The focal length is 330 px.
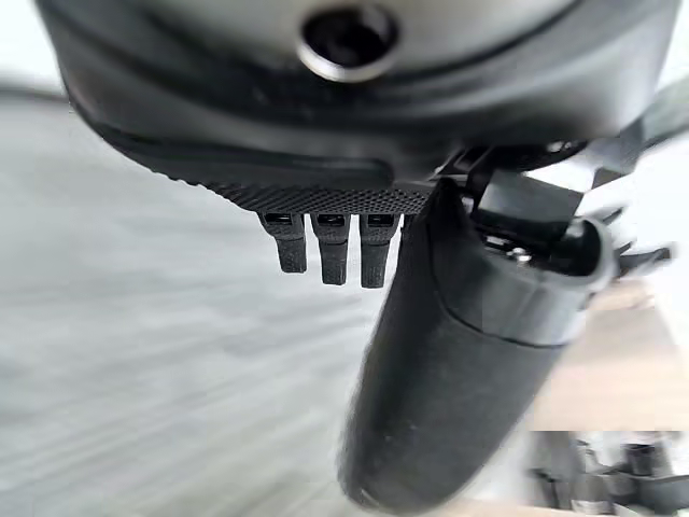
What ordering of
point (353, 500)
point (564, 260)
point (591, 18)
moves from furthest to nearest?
point (353, 500) > point (564, 260) > point (591, 18)

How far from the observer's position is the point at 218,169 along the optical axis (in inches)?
2.38

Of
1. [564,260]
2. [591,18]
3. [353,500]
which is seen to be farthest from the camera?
[353,500]

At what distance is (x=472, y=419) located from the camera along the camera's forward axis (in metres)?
0.066

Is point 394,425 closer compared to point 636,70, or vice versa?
point 636,70

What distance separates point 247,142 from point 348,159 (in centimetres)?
1.7

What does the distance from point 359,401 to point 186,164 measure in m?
0.065

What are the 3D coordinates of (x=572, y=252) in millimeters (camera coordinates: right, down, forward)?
(39, -4, 60)

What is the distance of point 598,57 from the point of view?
39mm

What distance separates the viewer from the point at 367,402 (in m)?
0.077

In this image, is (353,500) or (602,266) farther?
(353,500)

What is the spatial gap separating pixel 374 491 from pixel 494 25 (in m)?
0.099

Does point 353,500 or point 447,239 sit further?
point 353,500

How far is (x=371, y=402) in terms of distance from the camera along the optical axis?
0.248ft

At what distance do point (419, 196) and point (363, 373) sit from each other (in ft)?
0.151

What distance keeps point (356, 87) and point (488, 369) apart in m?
0.052

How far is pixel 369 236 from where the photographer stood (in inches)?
5.52

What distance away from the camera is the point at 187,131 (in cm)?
5.5

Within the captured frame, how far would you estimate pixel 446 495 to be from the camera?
0.082m

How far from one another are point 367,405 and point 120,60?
7.8 centimetres

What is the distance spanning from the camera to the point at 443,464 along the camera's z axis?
0.244 ft

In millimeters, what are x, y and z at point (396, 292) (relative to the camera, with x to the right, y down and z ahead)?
(8, 4, 69)

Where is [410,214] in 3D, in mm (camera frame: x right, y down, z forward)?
(15, -16, 92)
